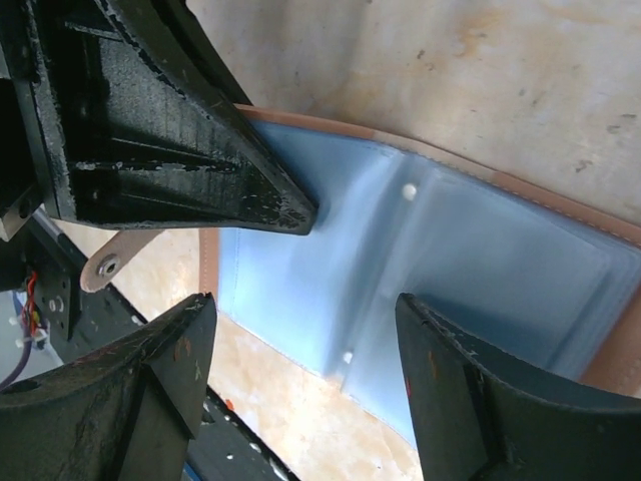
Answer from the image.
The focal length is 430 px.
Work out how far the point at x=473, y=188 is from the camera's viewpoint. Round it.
13 cm, roughly.
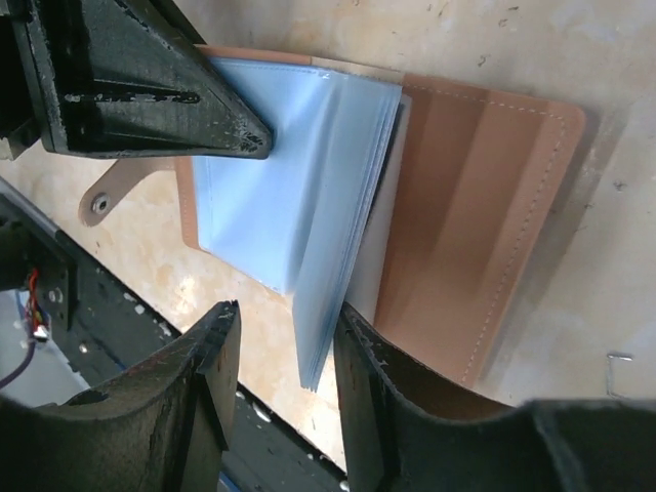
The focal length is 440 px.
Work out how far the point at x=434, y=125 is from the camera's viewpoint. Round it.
15 cm, roughly.
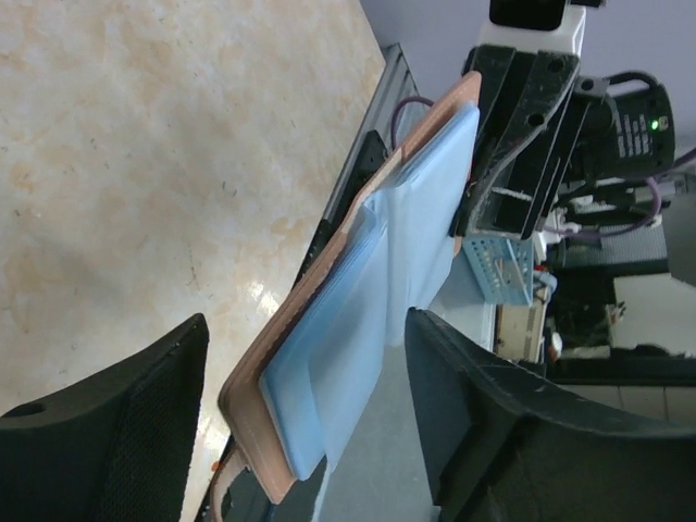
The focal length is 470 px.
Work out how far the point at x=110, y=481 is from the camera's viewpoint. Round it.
7 cm, roughly.
